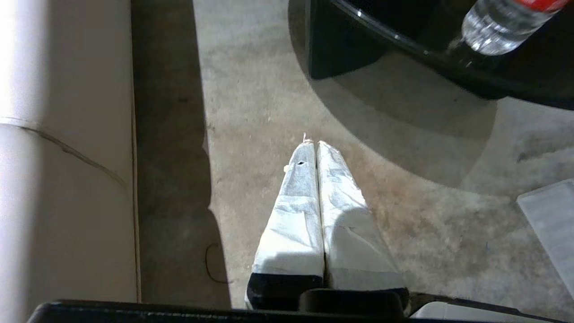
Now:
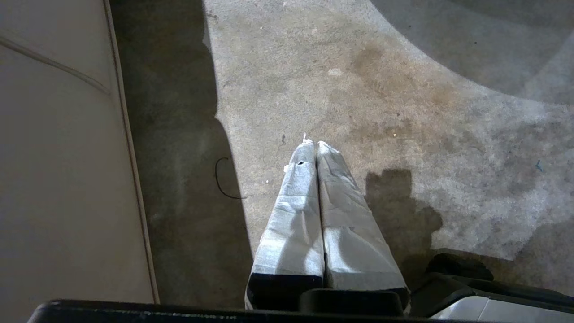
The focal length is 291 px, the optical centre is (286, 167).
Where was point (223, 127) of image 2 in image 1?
[215, 216]
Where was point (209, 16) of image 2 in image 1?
[208, 127]
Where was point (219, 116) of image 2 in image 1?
[212, 207]
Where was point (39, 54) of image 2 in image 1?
[92, 159]
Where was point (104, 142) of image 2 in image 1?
[120, 226]
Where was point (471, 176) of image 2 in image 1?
[433, 258]
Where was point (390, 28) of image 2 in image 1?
[352, 137]
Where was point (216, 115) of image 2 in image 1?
[209, 207]
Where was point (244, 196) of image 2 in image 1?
[230, 281]
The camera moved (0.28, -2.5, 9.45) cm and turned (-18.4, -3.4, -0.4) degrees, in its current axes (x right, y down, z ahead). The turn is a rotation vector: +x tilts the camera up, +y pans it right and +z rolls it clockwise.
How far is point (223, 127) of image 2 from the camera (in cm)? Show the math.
Same point in image 1: (215, 216)
Lens distortion: small
With the camera's turn undone = (215, 216) rotated by (18.4, 3.4, 0.4) degrees = (233, 121)
Disparity in x = 233 - 223 = 10 px
Pixels from centre = 233 - 286 = -53 px
Depth = (focal length × move right - pixels from centre × move ahead) / disparity = (291 × 0.28 - (-53) × 9.45) / 10 = (81.48 - (-500.85)) / 10 = 582.33 / 10 = 58.2 cm
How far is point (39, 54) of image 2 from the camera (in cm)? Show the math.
Same point in image 1: (92, 159)
Lens distortion: small
With the camera's turn undone = (92, 159) rotated by (18.4, 3.4, 0.4) degrees = (105, 62)
Disparity in x = 105 - 39 = 66 px
Pixels from centre = 105 - 286 = -181 px
Depth = (focal length × move right - pixels from centre × move ahead) / disparity = (291 × 0.28 - (-181) × 9.45) / 66 = (81.48 - (-1710.45)) / 66 = 1791.93 / 66 = 27.2 cm
